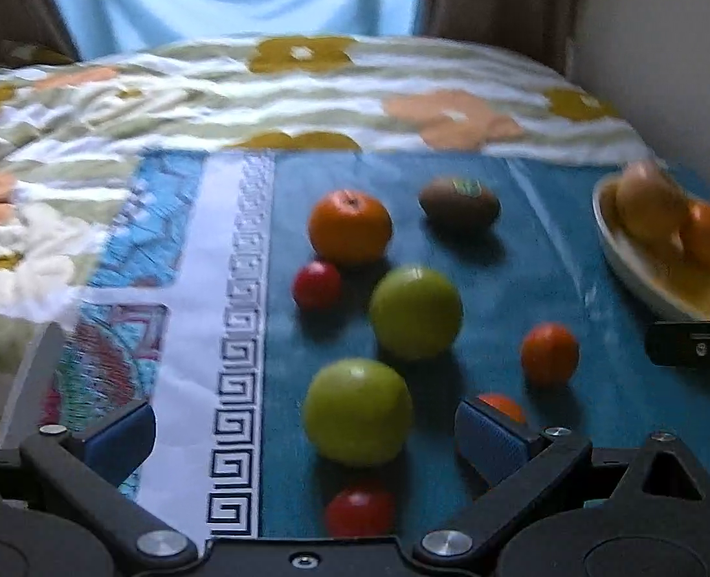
depth check: pixel <536, 239> vs pixel <406, 292>, which is farther Pixel <536, 239>.
Find the depth of pixel <362, 364>. A rough figure will do. Approximately 23 cm.
Depth estimate for pixel <163, 173>, please. A rough figure will do. Approximately 41 cm.
I want to know how far pixel <536, 239> is from pixel <107, 177>. A rough figure will do. Approximately 72 cm.
What is the Euclidean distance between pixel <9, 388> and pixel <362, 364>? A rough figure will do. Approximately 50 cm.
depth from camera for pixel <9, 388>
A rough figure will do. Approximately 48 cm.
Given 20 cm, is pixel <426, 212> nearer the camera than that? No.
Distance of pixel <107, 177> from camera < 100 cm? Yes.
